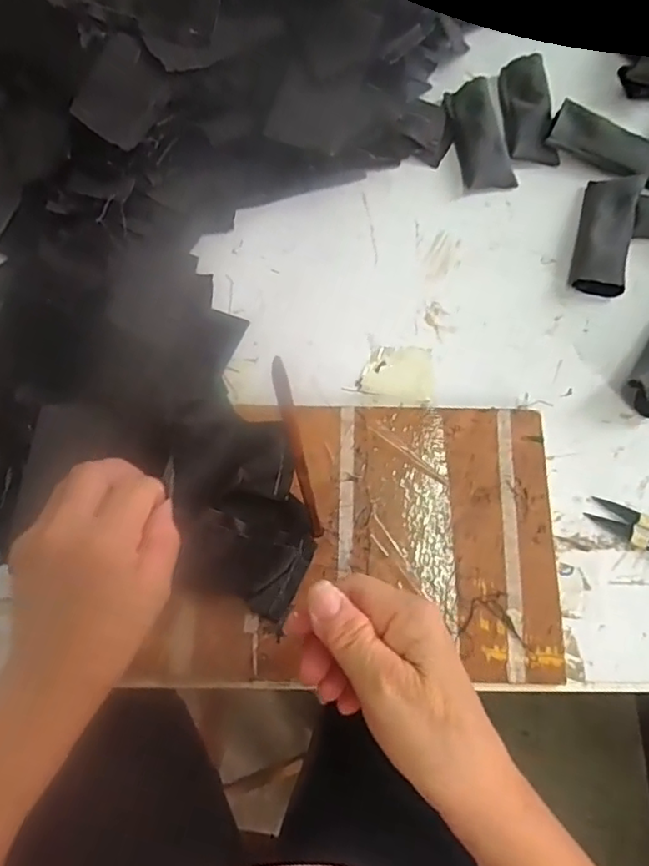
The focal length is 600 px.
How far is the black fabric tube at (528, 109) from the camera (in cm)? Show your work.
Endpoints: (520, 56), (538, 164)
Actual span ≈ 9.2 cm
Span in the image = √((538 − 520)² + (164 − 56)²) = 109 px
Depth = focal length × actual span / span in the image = 600 × 9.2 / 109 = 50.6 cm
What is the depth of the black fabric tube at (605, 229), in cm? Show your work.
Endpoints: (618, 178), (595, 296)
Actual span ≈ 9.3 cm
Span in the image = √((618 − 595)² + (296 − 178)²) = 120 px
Depth = focal length × actual span / span in the image = 600 × 9.3 / 120 = 46.5 cm
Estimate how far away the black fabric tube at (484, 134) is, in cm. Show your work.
Endpoints: (465, 82), (496, 190)
Actual span ≈ 9.3 cm
Span in the image = √((496 − 465)² + (190 − 82)²) = 112 px
Depth = focal length × actual span / span in the image = 600 × 9.3 / 112 = 49.8 cm
